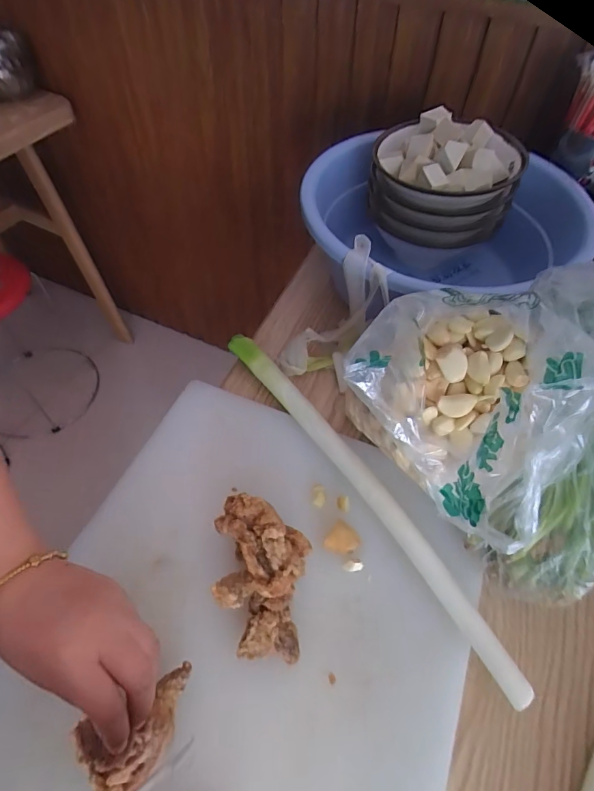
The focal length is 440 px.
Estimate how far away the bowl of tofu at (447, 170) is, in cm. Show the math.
Endpoints: (370, 165), (527, 164)
True span ≈ 20.6 cm
Apparent span = sqrt((527 - 370)^2 + (165 - 164)^2) = 157 px
Depth = focal length * true span / apparent span = 440 * 20.6 / 157 = 57.7 cm
